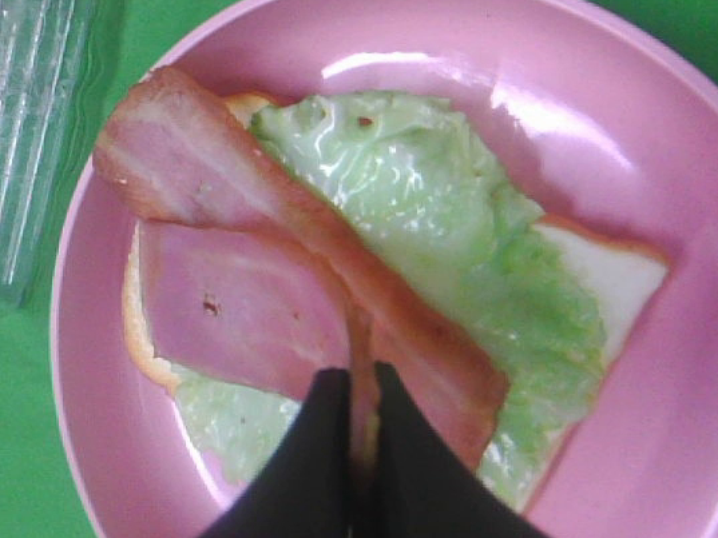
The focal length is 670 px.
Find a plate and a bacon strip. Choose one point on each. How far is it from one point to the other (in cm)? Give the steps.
Plate: pixel (602, 122), depth: about 16.3 cm
Bacon strip: pixel (183, 162), depth: about 18.0 cm
Difference across the image: about 10.6 cm
Depth difference = 18.0 - 16.3 = 1.7 cm
Distance = sqrt(difference across the image^2 + depth difference^2) = sqrt(10.6^2 + 1.7^2) = 10.7 cm
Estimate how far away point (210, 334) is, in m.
0.177
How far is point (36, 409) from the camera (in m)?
0.256
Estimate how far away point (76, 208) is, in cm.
19.8
